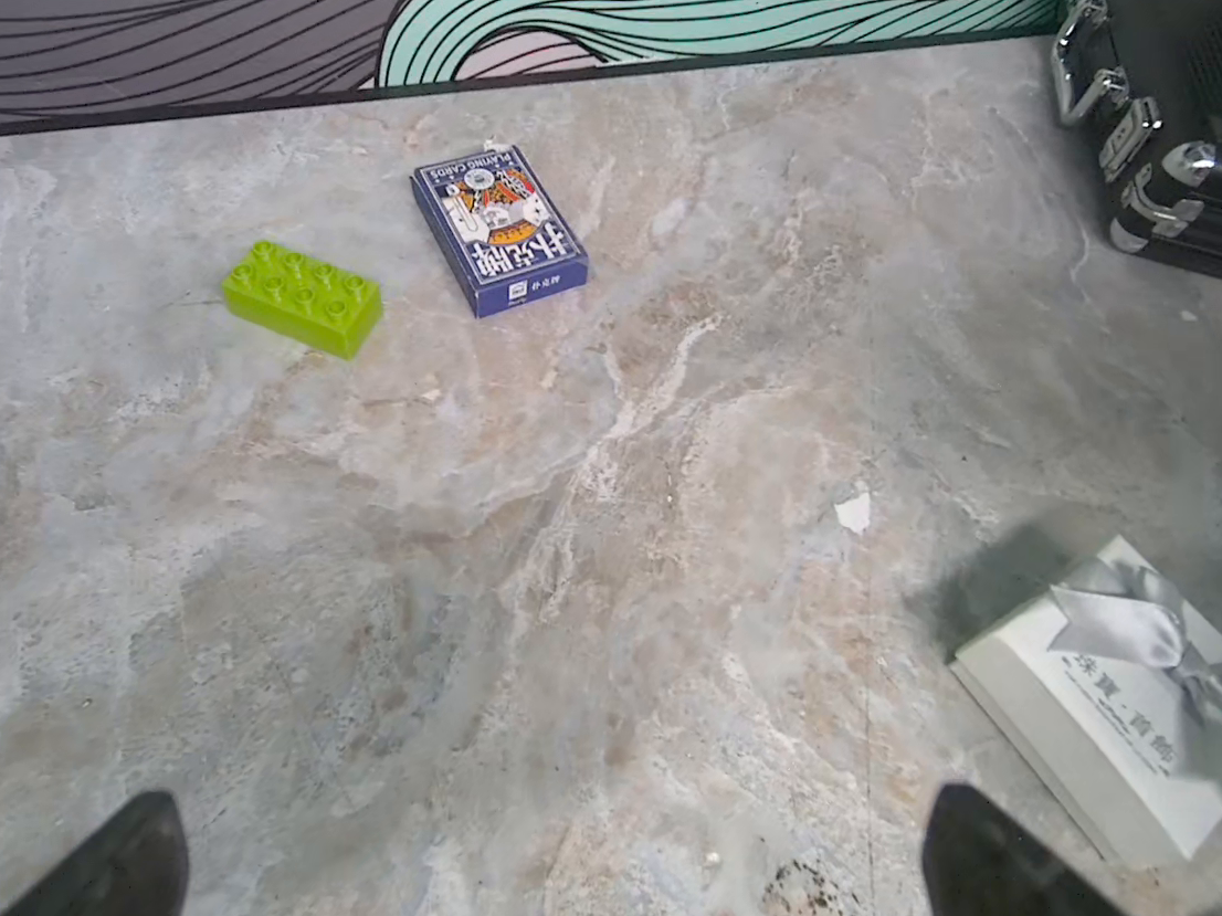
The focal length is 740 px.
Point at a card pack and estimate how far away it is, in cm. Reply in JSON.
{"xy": [498, 235], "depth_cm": 36.8}
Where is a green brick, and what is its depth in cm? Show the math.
Location: (303, 294)
Endpoints: (232, 270), (374, 327)
Apparent span = √((374 - 232)² + (327 - 270)²) = 153 px
Actual span ≈ 6.8 cm
Distance from the camera = focal length · actual span / apparent span = 740 · 6.8 / 153 = 32.9 cm
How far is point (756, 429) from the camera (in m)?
0.338
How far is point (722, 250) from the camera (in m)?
0.403
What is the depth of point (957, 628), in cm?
29.3
